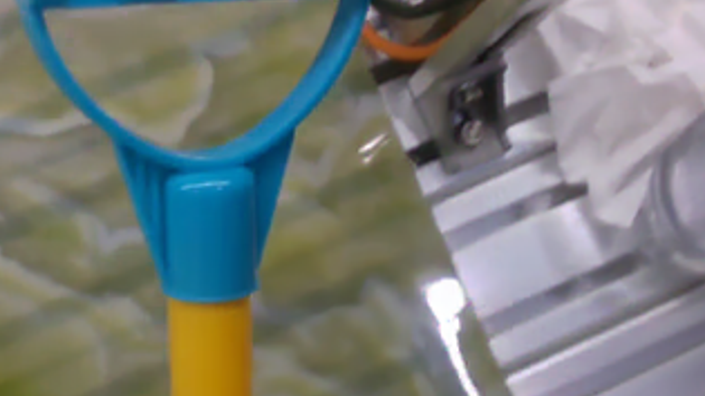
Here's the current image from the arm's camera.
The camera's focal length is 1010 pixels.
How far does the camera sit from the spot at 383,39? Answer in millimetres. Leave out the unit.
435

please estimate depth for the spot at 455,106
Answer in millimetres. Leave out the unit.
427

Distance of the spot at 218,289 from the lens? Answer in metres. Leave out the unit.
0.132

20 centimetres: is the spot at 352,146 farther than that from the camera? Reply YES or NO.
YES

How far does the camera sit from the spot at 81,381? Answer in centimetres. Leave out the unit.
39.4

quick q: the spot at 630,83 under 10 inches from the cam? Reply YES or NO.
NO

